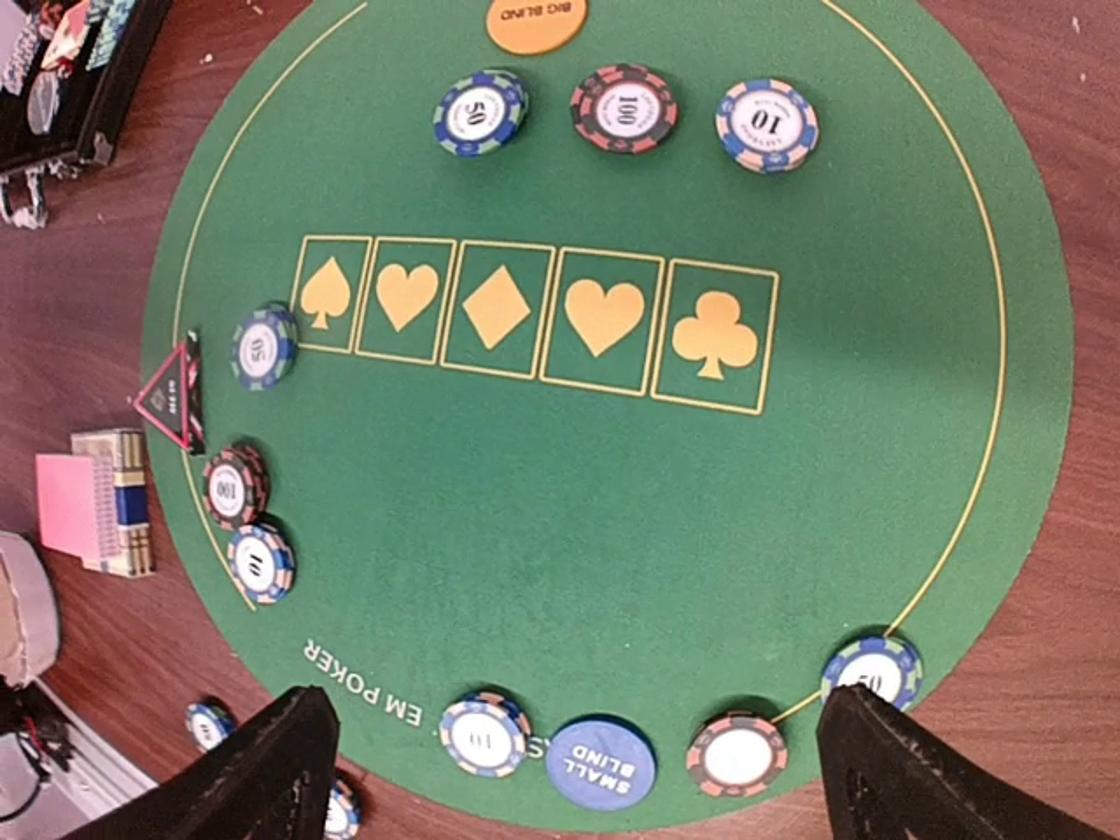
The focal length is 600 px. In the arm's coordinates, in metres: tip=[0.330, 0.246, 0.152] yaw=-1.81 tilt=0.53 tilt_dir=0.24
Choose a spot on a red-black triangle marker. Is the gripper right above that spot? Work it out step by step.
Red-black triangle marker: pixel (168, 401)
Where the gripper would land: (670, 571)
Gap right in the picture ≈ -0.267 m
Gap up in the picture ≈ 0.077 m
Picture right, in the arm's axes = (cos(yaw), sin(yaw)) = (cos(-1.81), sin(-1.81)) = (-0.237, -0.972)
Picture up, in the arm's axes = (-sin(yaw), cos(yaw)) = (0.972, -0.237)
Move = gap right × picture right + gap up × picture up = -0.267 × (-0.237, -0.972) + 0.077 × (0.972, -0.237) = (0.138, 0.241) m
Target = tip + move = (0.330, 0.246) + (0.138, 0.241) = (0.468, 0.487) m
Distance to move = √(0.138² + 0.241²) = 0.278 m
Lined up (within 0.02 m)? 0.278 ≥ 0.02, so no
